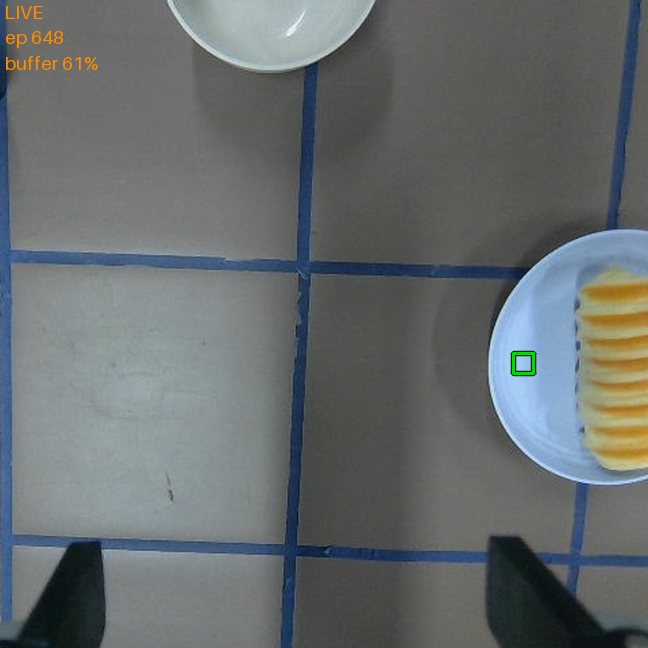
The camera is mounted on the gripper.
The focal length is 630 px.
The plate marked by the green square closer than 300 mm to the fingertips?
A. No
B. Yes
A. No
